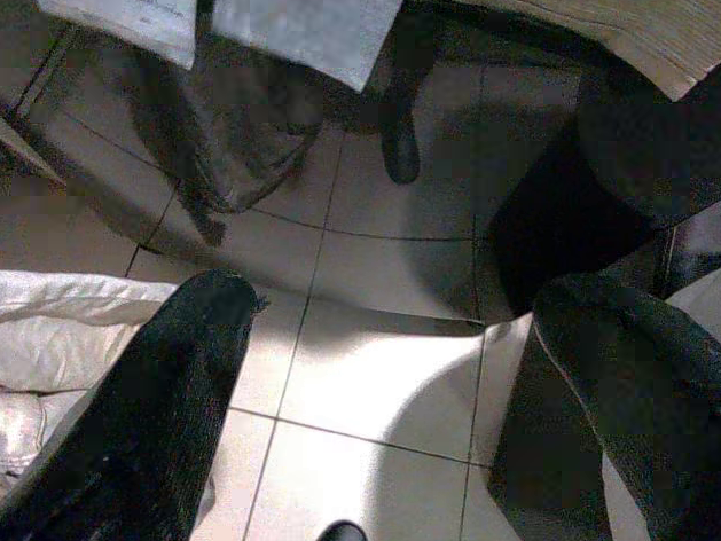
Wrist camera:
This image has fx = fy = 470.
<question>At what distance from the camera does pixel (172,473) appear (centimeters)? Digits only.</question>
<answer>6.5</answer>
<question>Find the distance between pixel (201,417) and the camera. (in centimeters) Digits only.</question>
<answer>7.4</answer>
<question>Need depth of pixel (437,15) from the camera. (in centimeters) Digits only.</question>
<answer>18.6</answer>
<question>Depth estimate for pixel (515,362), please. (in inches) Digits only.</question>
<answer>26.7</answer>
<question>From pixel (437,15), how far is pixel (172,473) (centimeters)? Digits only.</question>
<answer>18.8</answer>
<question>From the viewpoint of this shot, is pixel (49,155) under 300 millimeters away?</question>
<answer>no</answer>
